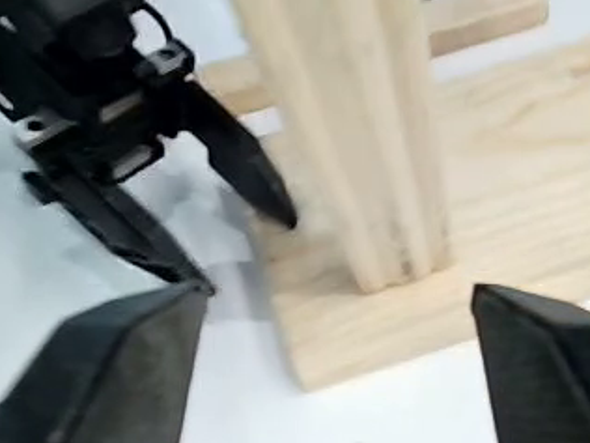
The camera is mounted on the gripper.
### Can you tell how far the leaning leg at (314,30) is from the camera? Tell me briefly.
Close to 5.6 in.

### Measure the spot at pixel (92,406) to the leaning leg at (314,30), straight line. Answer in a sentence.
It comes to 4.3 in.

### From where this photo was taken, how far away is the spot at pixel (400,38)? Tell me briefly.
5.9 in from the camera.

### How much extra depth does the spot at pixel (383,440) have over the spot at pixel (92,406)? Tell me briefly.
Just about 4.5 in.

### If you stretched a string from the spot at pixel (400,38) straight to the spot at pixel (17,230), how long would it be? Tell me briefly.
Roughly 9.2 in.

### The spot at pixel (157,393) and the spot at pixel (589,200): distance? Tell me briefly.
Looks like 7.5 in.

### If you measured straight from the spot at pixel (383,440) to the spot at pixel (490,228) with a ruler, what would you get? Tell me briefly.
Around 3.6 in, point to point.

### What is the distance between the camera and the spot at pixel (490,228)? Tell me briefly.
Estimated at 8.5 in.

